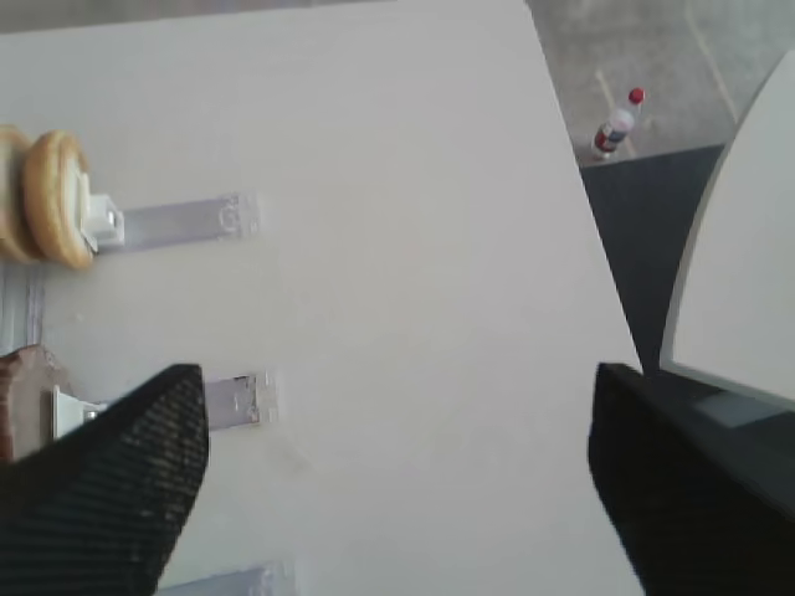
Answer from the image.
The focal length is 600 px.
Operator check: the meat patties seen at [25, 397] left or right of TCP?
In the photo, the meat patties seen at [25, 397] are found to the left of the gripper.
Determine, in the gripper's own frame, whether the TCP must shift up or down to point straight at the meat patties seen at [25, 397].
In the gripper frame, pointing straight at the meat patties seen at [25, 397] requires the gripper to move down.
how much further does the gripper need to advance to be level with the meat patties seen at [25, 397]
For the fingertips to be even with the meat patties seen at [25, 397], the arm must advance 20.2 centimeters.
